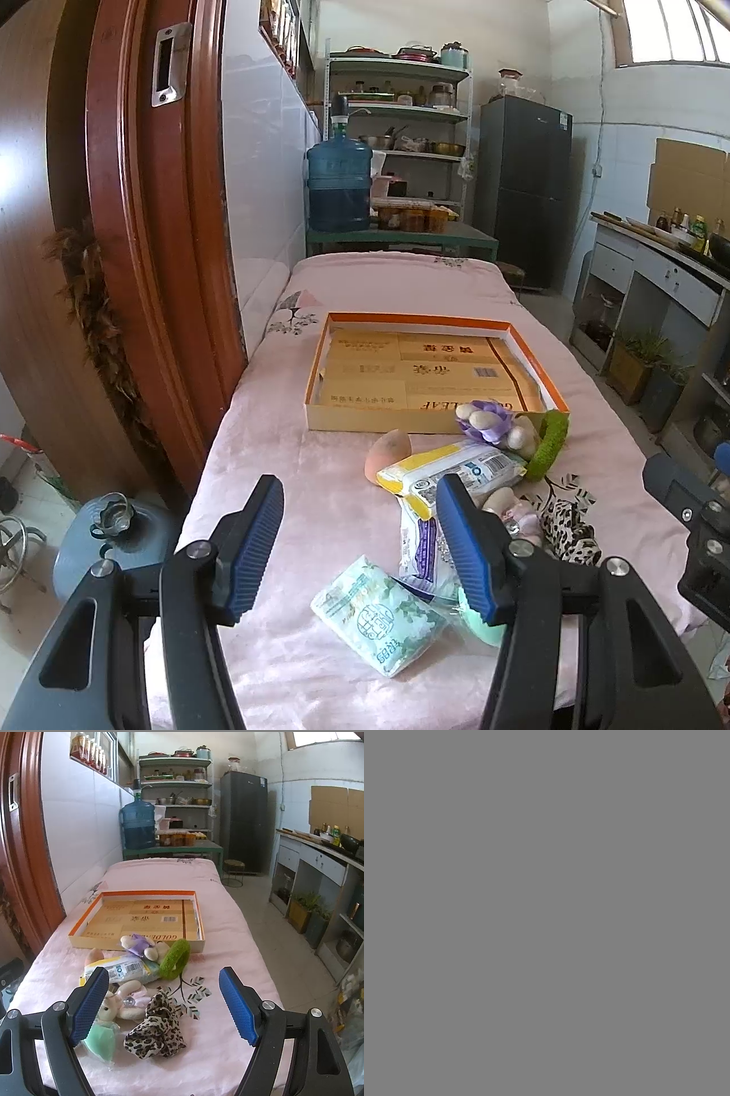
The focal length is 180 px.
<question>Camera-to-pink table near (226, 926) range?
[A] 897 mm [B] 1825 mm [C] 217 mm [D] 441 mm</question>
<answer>[D]</answer>
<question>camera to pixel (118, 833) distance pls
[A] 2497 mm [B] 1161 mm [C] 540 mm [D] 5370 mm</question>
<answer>[B]</answer>
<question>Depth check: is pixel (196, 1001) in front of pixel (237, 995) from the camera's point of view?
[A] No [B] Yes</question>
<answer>[A]</answer>
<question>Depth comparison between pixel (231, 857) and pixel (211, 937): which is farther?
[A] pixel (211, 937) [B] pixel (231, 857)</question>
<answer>[B]</answer>
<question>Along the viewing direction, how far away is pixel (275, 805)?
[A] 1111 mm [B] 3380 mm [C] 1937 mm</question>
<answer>[C]</answer>
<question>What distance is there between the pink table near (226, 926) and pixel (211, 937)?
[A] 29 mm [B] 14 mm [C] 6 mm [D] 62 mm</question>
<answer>[D]</answer>
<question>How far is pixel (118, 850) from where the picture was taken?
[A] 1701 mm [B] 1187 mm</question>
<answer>[B]</answer>
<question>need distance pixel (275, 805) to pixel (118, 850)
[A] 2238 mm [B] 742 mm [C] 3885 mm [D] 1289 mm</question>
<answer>[A]</answer>
